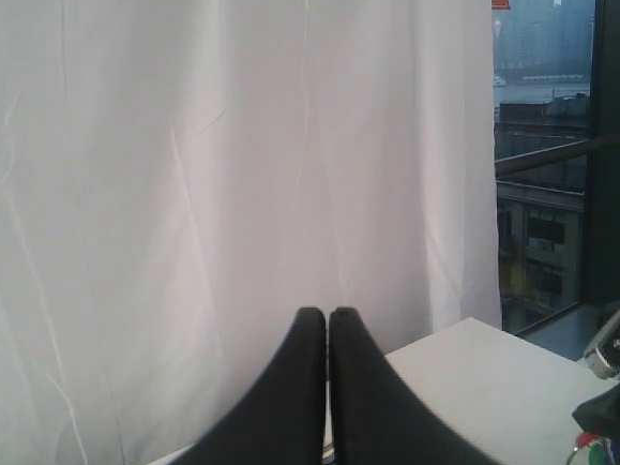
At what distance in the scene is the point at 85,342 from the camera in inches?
28.45

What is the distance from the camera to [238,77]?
76.0 centimetres

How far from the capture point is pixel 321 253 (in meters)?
0.905

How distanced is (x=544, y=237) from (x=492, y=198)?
1500 mm

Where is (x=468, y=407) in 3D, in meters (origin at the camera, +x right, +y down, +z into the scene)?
(0.227, 0.249, 0.771)

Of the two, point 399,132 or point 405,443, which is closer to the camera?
point 405,443

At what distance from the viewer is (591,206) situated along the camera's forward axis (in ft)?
7.208

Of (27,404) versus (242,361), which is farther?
(242,361)

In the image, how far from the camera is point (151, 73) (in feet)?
2.277

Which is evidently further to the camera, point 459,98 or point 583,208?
point 583,208

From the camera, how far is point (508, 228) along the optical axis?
8.412 ft

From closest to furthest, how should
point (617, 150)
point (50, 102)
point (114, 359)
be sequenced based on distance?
1. point (50, 102)
2. point (114, 359)
3. point (617, 150)

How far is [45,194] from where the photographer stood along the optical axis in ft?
2.157

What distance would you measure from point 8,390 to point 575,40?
2.170 meters

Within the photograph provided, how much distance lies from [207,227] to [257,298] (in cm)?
14.9

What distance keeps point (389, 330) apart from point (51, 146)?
66.9cm

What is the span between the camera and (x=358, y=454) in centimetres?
6.6

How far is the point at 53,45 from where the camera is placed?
24.63 inches

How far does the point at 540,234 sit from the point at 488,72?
161.1 cm

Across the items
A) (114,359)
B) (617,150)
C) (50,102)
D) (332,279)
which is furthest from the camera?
(617,150)

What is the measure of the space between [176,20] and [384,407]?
2.350 ft

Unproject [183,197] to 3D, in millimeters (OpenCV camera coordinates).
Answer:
(-180, -50, 754)

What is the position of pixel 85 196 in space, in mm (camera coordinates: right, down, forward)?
(-288, -46, 683)
